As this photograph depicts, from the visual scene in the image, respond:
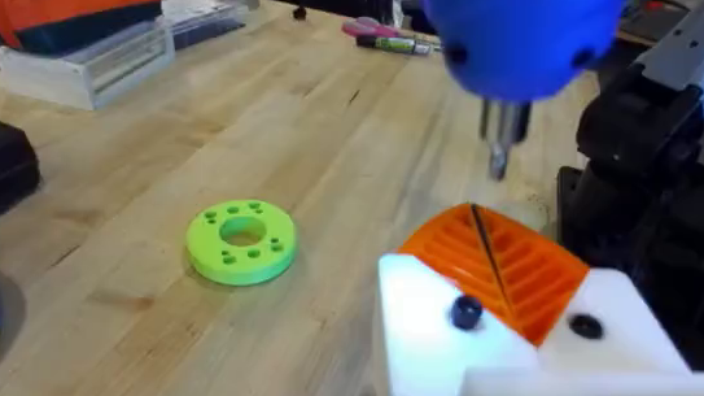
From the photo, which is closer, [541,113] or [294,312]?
[294,312]

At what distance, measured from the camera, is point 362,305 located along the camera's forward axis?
1.194 ft

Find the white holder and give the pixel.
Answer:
[492, 355]

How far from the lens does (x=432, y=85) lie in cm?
72.5

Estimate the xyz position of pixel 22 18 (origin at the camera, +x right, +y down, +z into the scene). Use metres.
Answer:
(-0.345, -0.188, 0.502)

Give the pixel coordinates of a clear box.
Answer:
(90, 62)

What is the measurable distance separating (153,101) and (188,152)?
0.127 meters

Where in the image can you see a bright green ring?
[243, 240]

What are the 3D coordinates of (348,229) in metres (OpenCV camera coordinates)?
(-0.003, 0.029, 0.434)

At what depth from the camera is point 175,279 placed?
36.5cm

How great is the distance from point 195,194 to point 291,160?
0.363 feet

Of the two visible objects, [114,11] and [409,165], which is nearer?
[409,165]

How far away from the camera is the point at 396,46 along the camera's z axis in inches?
31.89

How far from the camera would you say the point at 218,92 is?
2.044ft

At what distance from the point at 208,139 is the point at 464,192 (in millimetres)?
289

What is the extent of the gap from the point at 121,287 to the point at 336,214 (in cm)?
19.1

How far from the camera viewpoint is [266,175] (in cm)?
48.8

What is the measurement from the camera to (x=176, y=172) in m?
0.476

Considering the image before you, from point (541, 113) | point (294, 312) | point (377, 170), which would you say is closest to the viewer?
point (294, 312)

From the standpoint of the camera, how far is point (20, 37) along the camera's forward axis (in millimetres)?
510
